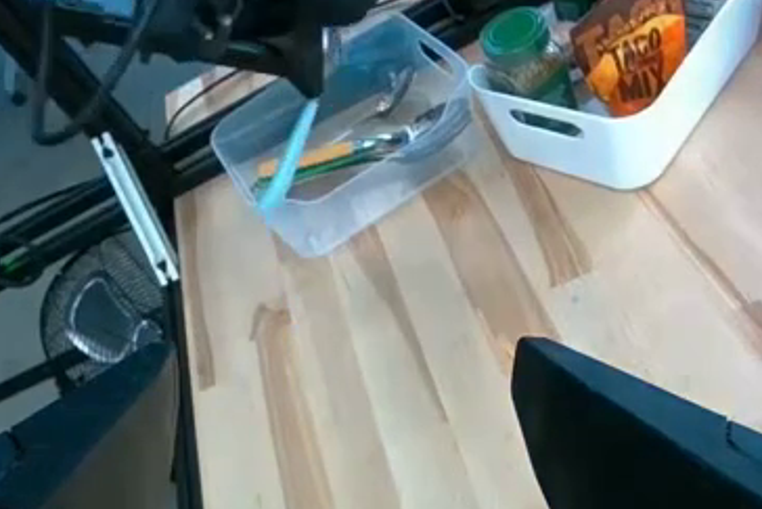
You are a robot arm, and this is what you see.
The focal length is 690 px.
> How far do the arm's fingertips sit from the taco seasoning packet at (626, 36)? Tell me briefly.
0.414 meters from the fingertips.
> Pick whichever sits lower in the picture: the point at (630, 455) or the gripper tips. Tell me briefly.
In the picture, the point at (630, 455) appears lower than the gripper tips.
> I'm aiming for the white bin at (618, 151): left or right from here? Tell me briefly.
Should be right.
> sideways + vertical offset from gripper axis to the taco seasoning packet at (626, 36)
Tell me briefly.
Move 0.200 meters to the right and 0.038 meters up.
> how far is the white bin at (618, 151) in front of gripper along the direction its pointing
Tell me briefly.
It's 0.351 meters.
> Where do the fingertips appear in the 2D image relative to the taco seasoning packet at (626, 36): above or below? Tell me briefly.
In the 2D image, the fingertips are below the taco seasoning packet at (626, 36).
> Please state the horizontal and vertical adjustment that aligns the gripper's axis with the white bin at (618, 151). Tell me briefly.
It's 0.202 meters to the right and 0.034 meters down.
